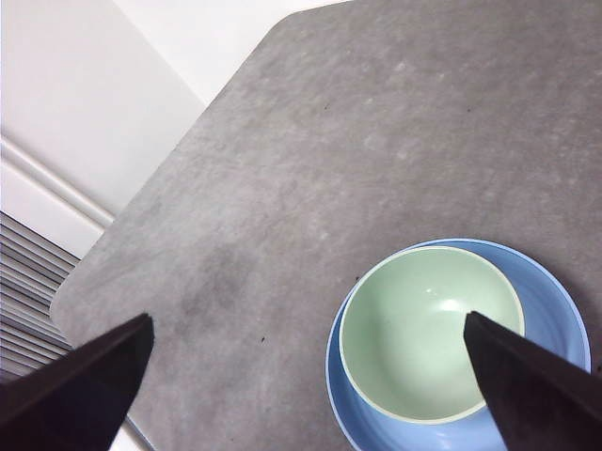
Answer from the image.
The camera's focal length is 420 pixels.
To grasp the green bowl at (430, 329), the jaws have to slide right.
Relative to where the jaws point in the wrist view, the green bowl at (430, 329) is six inches down.
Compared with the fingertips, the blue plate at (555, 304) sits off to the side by seven inches to the right.
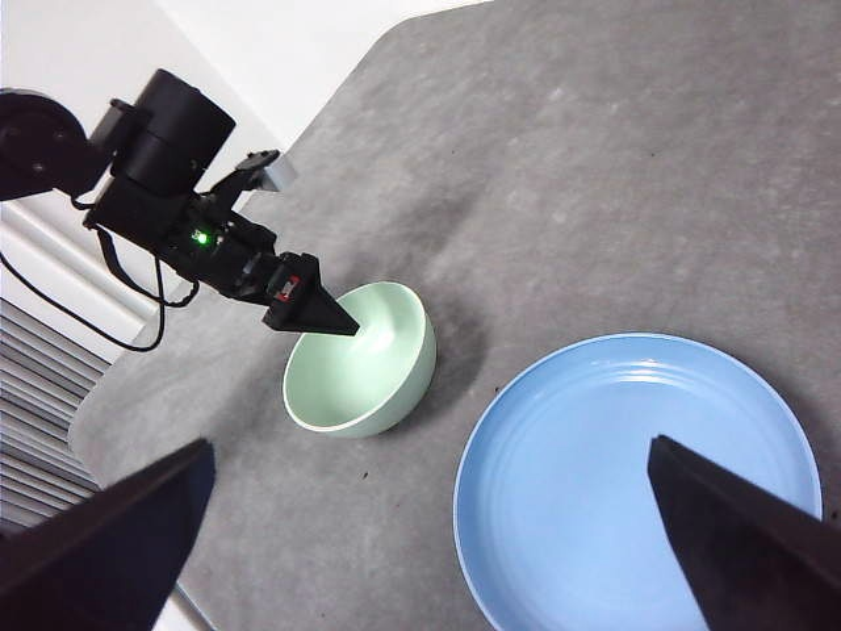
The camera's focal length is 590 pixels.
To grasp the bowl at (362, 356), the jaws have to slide left.
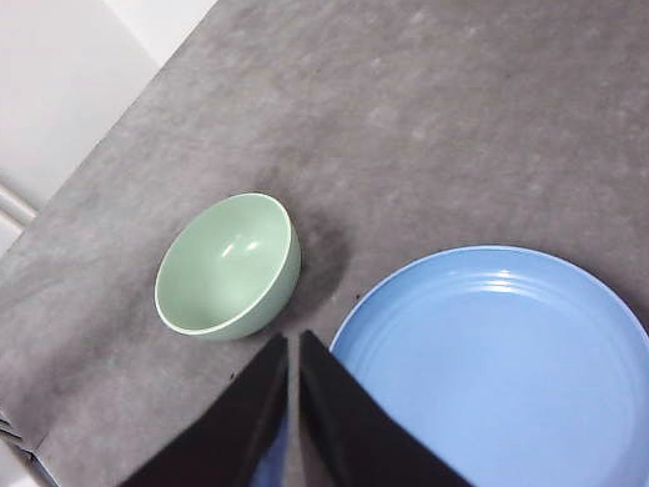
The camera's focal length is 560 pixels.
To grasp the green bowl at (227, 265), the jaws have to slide left.
